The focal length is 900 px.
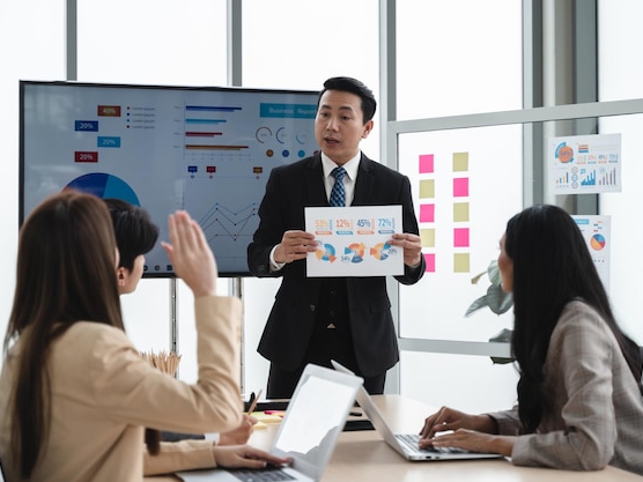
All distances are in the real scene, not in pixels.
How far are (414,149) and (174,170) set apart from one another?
1.24 m

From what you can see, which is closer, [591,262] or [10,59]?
[591,262]

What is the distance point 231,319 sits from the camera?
167cm

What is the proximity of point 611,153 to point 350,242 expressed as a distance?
5.50ft

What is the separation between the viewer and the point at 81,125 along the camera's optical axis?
4038 mm

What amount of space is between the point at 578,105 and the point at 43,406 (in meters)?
3.21

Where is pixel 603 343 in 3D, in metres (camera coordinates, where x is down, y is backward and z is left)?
(0.24, -2.08, -0.65)

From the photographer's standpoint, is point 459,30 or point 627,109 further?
point 459,30

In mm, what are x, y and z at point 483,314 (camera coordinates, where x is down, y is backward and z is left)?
(366, -4439, -804)

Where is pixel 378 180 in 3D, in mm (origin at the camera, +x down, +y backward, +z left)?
(-223, -3332, -213)

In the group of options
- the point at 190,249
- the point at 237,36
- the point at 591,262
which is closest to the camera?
the point at 190,249

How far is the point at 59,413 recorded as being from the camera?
1568mm

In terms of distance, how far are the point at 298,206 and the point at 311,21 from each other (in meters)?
1.92

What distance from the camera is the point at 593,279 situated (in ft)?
7.30

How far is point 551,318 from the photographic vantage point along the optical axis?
2171 mm

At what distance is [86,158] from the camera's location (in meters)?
4.03

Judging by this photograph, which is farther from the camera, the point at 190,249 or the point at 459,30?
the point at 459,30

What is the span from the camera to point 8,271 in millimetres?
4393

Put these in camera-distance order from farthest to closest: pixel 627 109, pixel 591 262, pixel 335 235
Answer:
pixel 627 109 → pixel 335 235 → pixel 591 262

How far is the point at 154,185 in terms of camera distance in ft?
13.4

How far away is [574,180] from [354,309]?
1.59 metres

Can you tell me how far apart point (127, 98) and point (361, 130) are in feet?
4.22

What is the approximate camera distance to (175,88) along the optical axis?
4.15 metres
